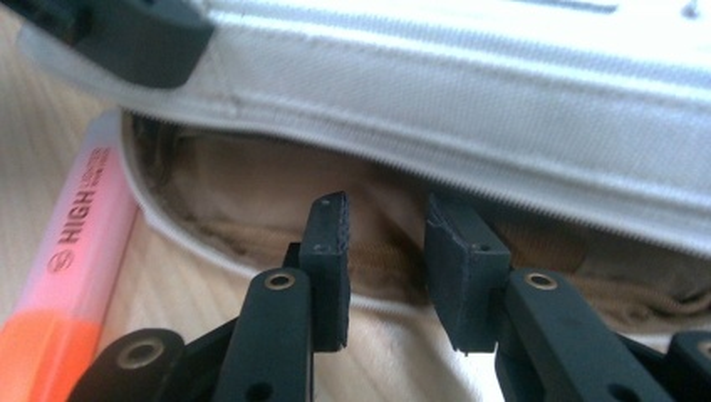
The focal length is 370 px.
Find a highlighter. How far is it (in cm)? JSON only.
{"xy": [51, 332], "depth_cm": 10.4}
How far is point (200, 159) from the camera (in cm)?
12.0
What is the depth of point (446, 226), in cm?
8.1
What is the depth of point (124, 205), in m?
0.127
